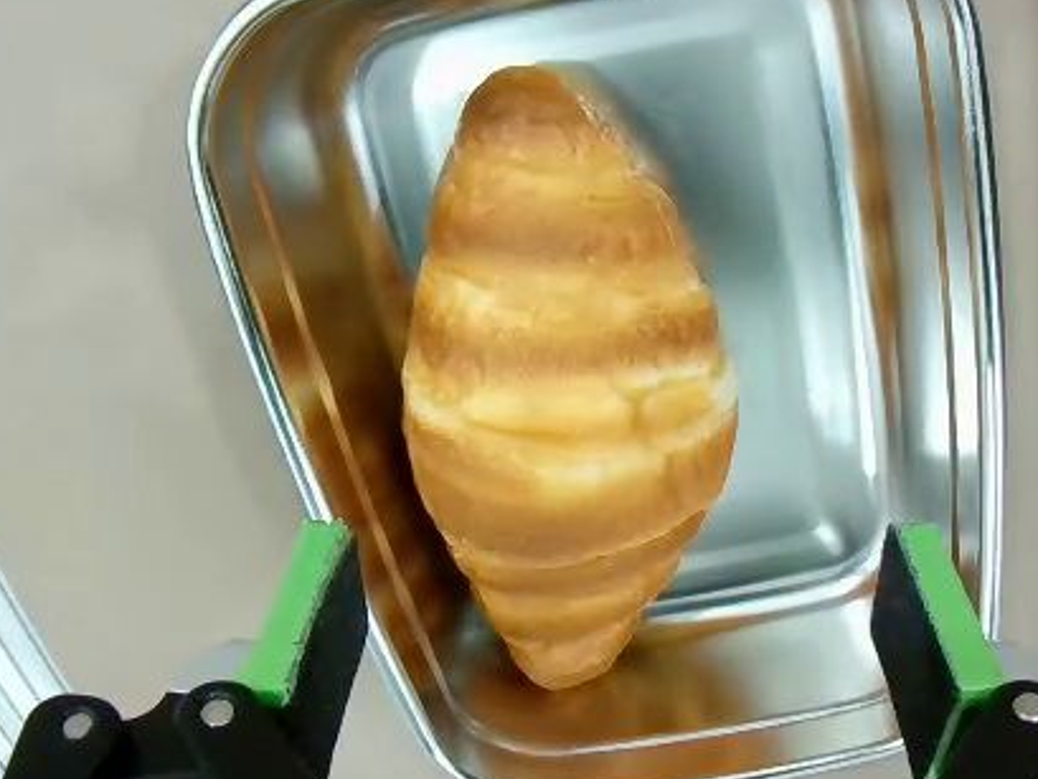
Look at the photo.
Suppose the robot wants the small steel container @ x=290, y=90 dead centre in its view. Should it rotate the camera right or left?
left
Turning the image 90 degrees clockwise, in which half would the small steel container @ x=290, y=90 land, bottom or top?
top
